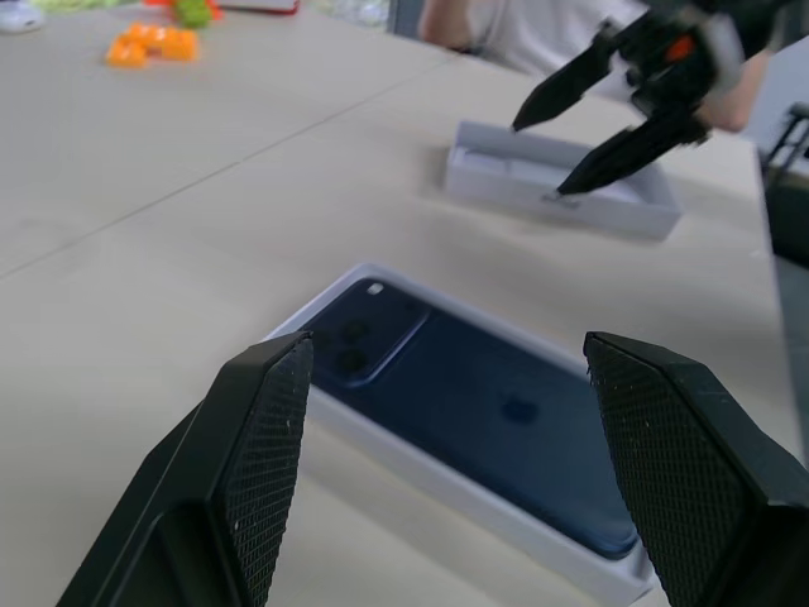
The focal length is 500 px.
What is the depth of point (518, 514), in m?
0.181
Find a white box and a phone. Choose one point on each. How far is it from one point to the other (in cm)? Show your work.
White box: pixel (501, 157), depth ≈ 42.3 cm
Phone: pixel (503, 416), depth ≈ 21.2 cm
Difference in the image plane ≈ 17.8 cm
Depth difference = 42.3 - 21.2 = 21.1 cm
Distance = √(difference in the image plane² + depth difference²) = √(17.8² + 21.1²) = 27.6 cm
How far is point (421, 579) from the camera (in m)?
0.170
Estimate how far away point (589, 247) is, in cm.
34.6
